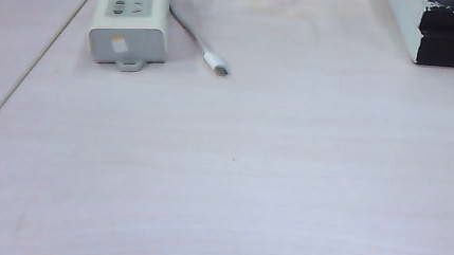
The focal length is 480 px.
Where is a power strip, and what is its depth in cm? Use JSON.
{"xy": [127, 34], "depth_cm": 36.1}
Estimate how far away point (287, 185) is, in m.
0.289
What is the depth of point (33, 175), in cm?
28.0
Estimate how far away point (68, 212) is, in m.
0.260
